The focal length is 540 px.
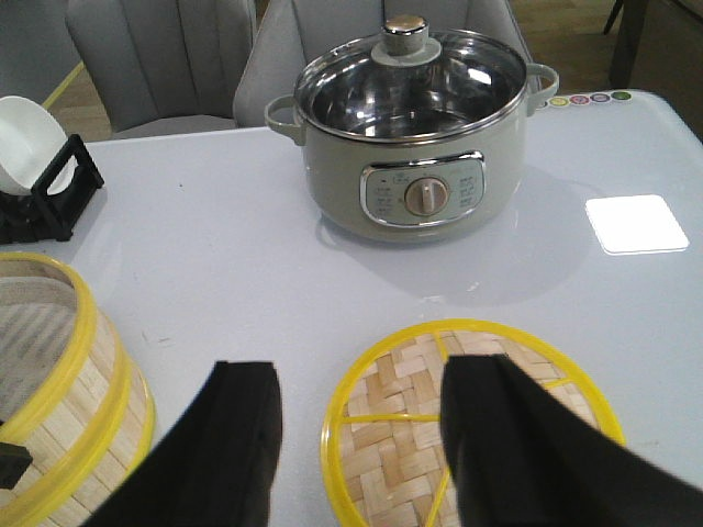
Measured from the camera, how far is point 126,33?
1.367 meters

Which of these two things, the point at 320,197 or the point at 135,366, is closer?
the point at 135,366

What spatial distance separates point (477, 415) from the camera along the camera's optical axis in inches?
3.50

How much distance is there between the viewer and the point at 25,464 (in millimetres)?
313

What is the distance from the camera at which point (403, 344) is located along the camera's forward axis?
468 millimetres

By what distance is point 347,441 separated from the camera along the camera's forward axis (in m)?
0.409

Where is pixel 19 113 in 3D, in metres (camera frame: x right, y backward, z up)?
(-0.384, -0.638, 0.160)

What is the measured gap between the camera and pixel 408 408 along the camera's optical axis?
41.1cm

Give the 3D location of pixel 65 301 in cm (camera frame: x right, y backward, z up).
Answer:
(-22.8, -44.1, -4.1)

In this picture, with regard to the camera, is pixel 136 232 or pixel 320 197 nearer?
pixel 320 197

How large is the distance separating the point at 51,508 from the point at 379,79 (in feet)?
1.461

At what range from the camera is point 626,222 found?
22.74 inches

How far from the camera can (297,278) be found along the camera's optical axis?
1.875 feet

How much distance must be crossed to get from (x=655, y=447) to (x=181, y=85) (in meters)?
1.383

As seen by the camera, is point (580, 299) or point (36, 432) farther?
point (580, 299)

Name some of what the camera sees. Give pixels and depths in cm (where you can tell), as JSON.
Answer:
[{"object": "flat woven bamboo lid", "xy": [406, 440], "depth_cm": 39.2}, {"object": "grey-green electric pot", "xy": [412, 132]}]

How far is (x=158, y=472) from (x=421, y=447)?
0.339 metres

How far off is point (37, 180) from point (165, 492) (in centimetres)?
64.3
